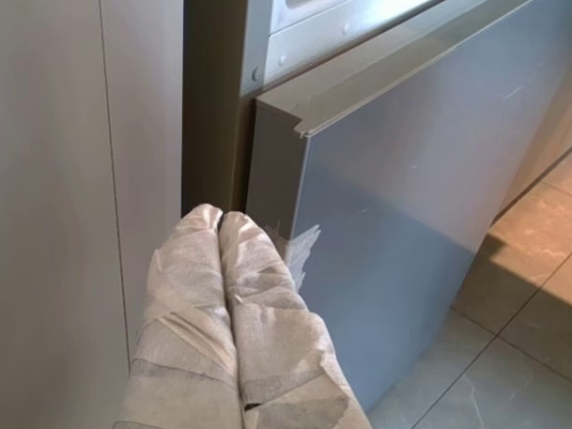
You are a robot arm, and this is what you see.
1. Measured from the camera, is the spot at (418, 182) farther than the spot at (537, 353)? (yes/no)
no
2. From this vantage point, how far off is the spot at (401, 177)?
2.1 ft
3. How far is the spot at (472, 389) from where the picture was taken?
4.2 ft
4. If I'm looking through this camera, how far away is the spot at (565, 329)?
4.7 ft
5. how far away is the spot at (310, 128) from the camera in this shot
1.4 ft
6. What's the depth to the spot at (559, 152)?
5.7 ft
